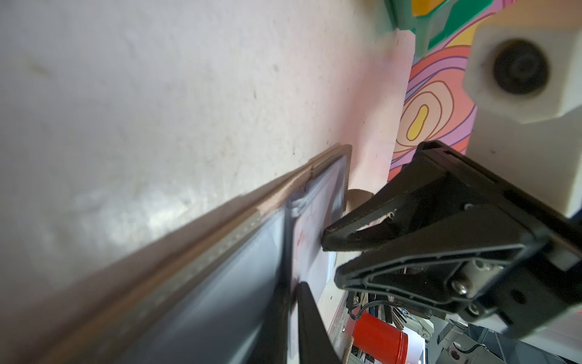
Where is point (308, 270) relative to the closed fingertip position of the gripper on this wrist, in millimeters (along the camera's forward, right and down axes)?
(15, 10, -5)

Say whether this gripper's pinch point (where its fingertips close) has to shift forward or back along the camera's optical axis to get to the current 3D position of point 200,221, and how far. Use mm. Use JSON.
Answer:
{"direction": "back", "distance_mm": 44}

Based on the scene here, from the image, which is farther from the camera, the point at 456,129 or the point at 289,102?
the point at 456,129

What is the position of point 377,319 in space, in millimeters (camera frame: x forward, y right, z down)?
(700, 294, 453)

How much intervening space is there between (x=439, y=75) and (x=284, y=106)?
25.24 inches

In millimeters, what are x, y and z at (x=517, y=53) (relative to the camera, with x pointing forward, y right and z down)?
(72, 80, -42)

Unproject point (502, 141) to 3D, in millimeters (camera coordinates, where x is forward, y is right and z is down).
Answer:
(104, 108, -18)

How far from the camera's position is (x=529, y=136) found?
9.1 cm

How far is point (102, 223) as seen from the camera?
0.034 m

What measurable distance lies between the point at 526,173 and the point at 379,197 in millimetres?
68

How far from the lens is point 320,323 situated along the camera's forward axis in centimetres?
6.9

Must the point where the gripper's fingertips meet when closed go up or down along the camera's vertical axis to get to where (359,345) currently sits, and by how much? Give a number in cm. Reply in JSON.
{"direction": "down", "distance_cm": 46.5}

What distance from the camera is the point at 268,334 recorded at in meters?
0.064

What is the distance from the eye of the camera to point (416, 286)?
116 mm

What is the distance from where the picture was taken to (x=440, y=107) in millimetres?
541

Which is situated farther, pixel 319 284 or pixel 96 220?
pixel 319 284

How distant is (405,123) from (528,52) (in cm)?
58.9

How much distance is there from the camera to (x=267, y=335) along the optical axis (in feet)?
0.210

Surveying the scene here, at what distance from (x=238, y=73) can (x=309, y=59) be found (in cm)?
3.6

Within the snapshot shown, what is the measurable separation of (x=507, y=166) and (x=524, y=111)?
0.046 m

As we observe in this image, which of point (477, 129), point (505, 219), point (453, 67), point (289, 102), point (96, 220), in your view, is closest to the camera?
point (96, 220)

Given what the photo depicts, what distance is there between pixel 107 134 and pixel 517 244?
0.136 m

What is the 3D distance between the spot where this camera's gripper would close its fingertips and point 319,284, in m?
0.051

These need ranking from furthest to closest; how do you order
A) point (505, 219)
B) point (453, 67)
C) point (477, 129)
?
point (453, 67), point (477, 129), point (505, 219)

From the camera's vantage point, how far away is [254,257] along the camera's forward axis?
0.067m

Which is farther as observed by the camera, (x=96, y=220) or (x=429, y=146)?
(x=429, y=146)

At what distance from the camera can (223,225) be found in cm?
5.7
